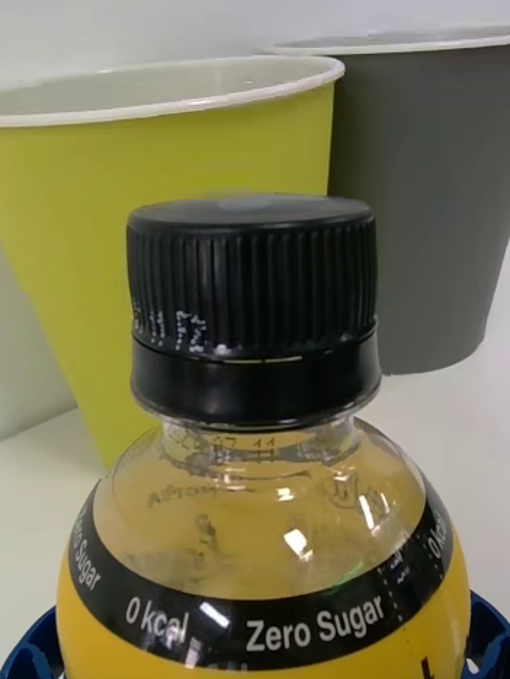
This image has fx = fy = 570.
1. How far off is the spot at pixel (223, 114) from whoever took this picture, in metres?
0.23m.
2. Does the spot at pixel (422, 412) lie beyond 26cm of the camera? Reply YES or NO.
YES.
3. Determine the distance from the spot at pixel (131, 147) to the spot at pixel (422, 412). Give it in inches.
11in.
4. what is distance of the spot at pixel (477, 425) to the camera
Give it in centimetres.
39cm.
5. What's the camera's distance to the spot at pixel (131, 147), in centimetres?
23cm.
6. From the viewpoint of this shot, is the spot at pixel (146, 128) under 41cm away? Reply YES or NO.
YES.
